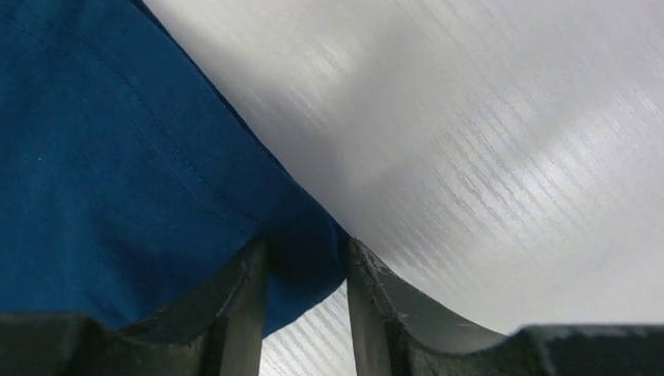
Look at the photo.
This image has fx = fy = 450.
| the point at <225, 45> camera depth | 0.136 metres. |
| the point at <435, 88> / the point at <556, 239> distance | 0.063 metres. |
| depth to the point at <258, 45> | 0.135 metres. |
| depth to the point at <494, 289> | 0.154 metres. |
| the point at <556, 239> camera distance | 0.147 metres. |
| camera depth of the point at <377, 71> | 0.135 metres. |
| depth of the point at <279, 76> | 0.138 metres. |
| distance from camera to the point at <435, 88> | 0.136 metres. |
